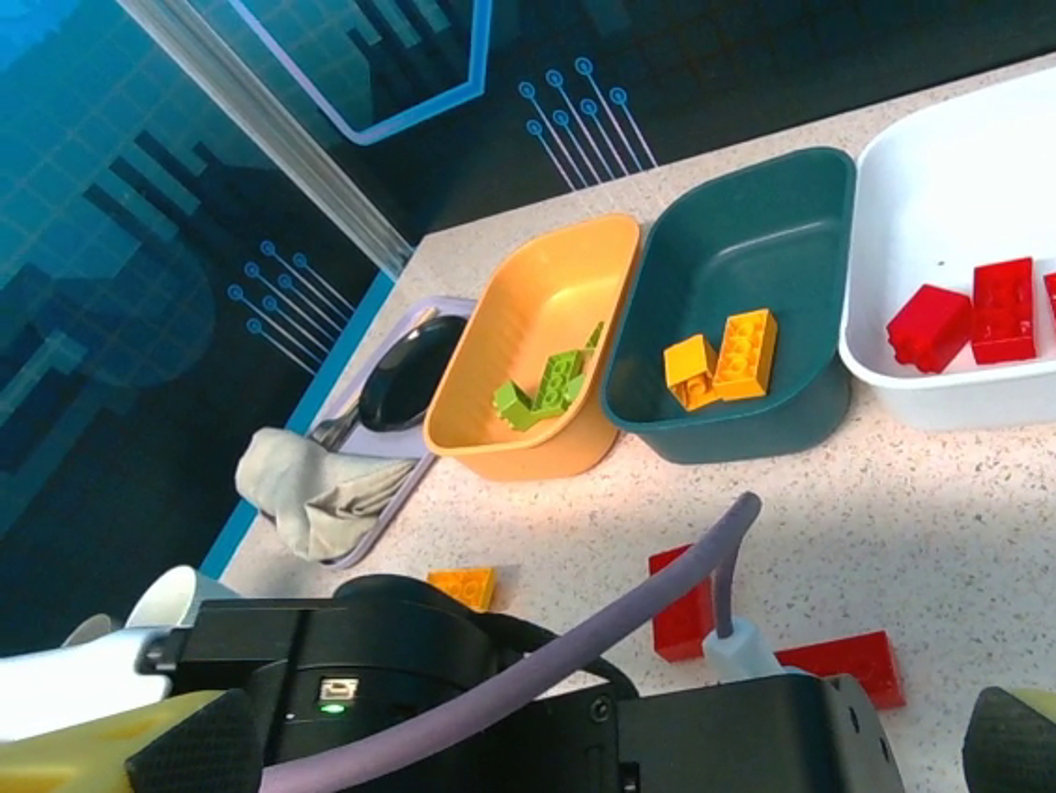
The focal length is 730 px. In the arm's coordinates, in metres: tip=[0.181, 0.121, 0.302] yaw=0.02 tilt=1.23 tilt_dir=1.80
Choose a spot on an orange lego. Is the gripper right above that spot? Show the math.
Orange lego: pixel (471, 584)
Going straight down, the gripper lands: below the image
Error right in the image ≈ -0.267 m
Error up in the image ≈ 0.240 m
Image right, in the arm's axes = (cos(yaw), sin(yaw)) = (cos(0.02), sin(0.02)) = (1.000, 0.020)
Image up, in the arm's axes = (-sin(yaw), cos(yaw)) = (-0.020, 1.000)
Move = error right × image right + error up × image up = -0.267 × (1.000, 0.020) + 0.240 × (-0.020, 1.000) = (-0.272, 0.235) m
Target = tip + move = (0.181, 0.121) + (-0.272, 0.235) = (-0.091, 0.356) m
Distance to move = √((-0.272)² + 0.235²) = 0.359 m
Lined up (within 0.02 m)? 0.359 ≥ 0.02, so no
